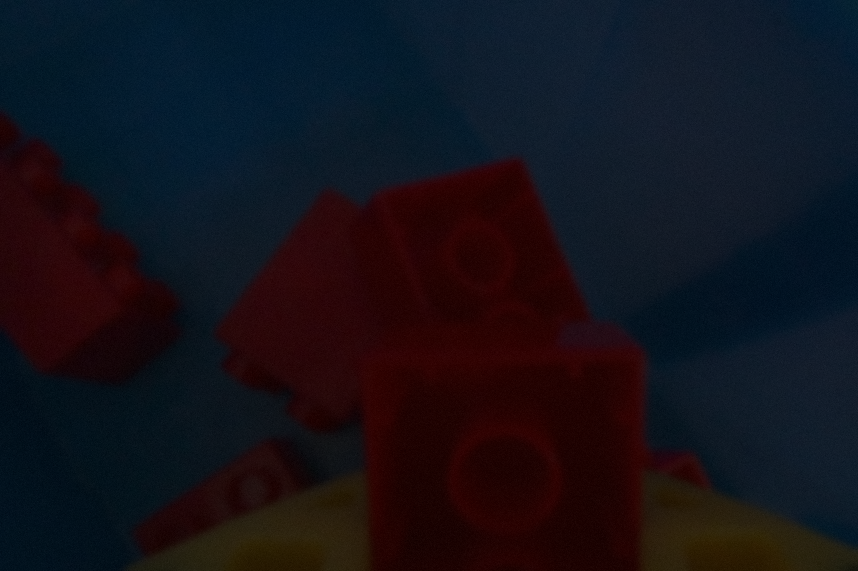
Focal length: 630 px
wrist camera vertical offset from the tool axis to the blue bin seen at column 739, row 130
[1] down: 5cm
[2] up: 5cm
[2] up: 5cm

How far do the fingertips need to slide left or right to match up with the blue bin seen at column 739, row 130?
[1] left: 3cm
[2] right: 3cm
[2] right: 3cm

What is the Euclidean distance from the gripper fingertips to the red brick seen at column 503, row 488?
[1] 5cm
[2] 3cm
[2] 3cm

